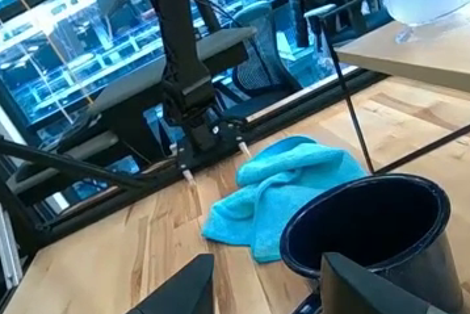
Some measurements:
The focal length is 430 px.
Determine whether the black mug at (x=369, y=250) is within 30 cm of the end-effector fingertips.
Yes

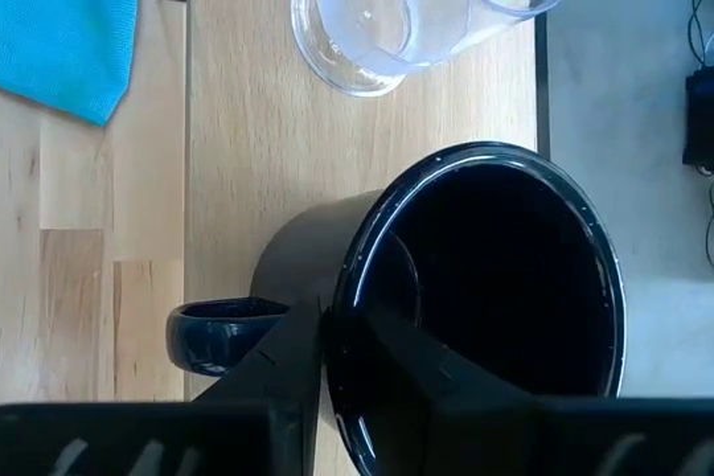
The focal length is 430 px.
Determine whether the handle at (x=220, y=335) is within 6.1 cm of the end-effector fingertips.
Yes

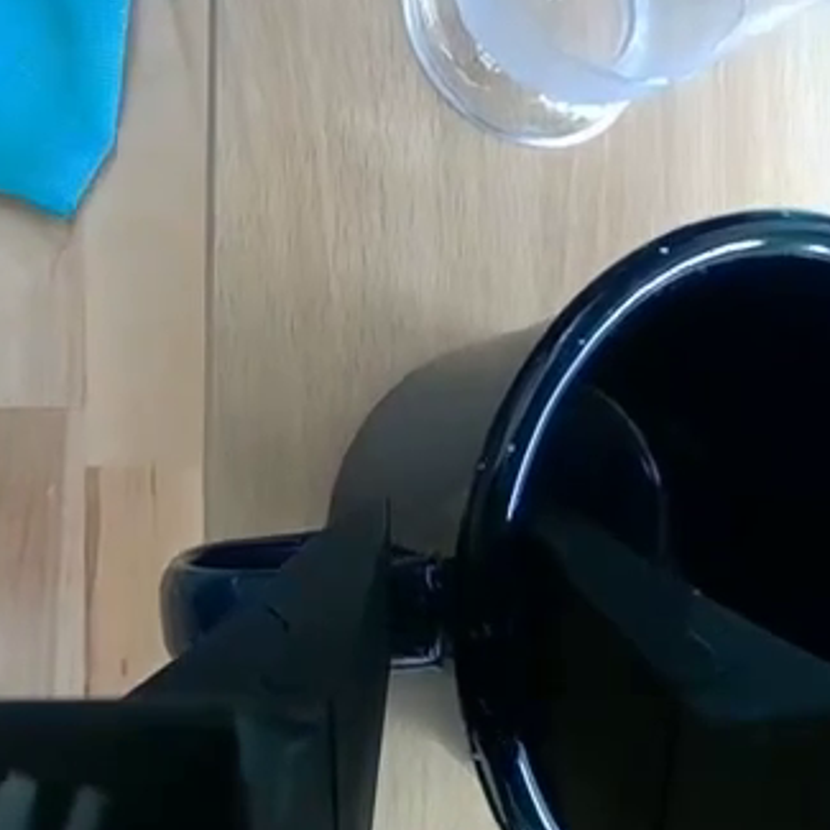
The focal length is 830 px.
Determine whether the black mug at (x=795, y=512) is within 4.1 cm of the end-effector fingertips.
No

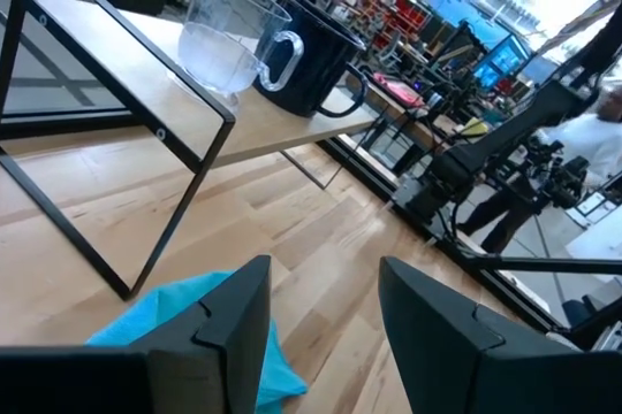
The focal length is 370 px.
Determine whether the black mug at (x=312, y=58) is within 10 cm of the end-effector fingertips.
No

